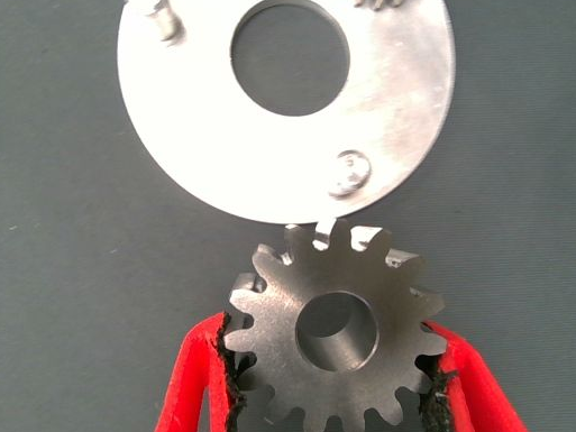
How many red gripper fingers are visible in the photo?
Two red fingers.
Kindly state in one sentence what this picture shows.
The picture shows a red-fingered gripper holding a metal gear near a silver circular plate on a dark grey surface.
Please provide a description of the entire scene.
A metal gear with a round central hole is held between the red fingers of a gripper at the bottom of the view. Beyond it, a silver circular plate with a central hole and upright pins rests on a dark grey surface. Part of another toothed piece is visible on the plate at the top edge of the picture.
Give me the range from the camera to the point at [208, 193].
Around 0.168 m.
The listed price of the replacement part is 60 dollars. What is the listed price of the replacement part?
The listed price of the replacement part is 60 dollars.
